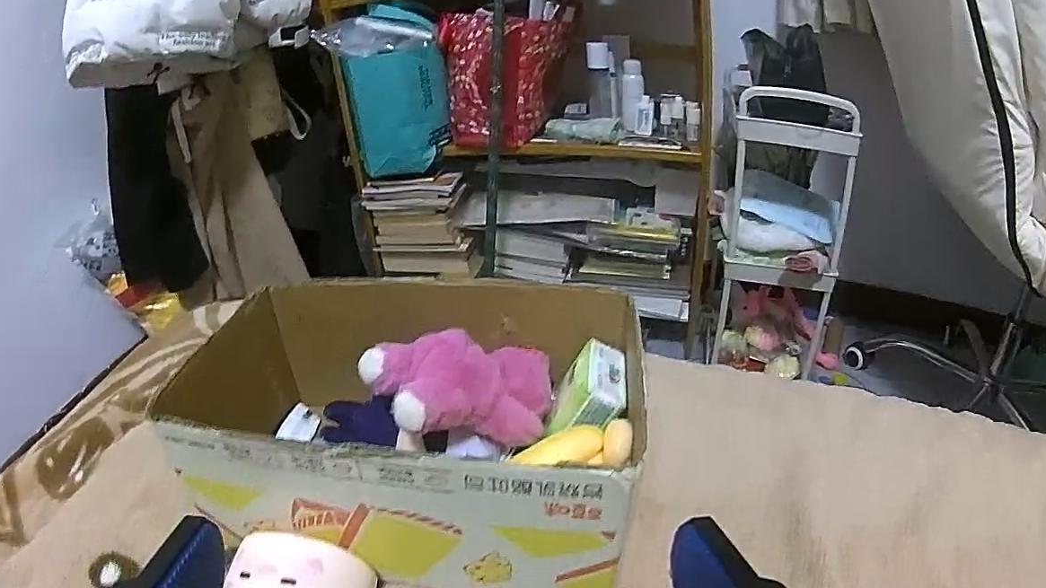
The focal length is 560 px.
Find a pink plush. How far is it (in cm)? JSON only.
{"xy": [470, 385], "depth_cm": 29.3}
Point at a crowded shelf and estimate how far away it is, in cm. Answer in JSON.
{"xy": [523, 129], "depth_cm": 92.6}
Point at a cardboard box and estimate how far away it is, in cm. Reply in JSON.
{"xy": [416, 515], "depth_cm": 24.5}
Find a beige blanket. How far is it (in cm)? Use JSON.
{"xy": [856, 470], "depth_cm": 30.3}
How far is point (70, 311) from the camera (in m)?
1.087
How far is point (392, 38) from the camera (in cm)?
84.7
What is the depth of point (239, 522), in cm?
29.1
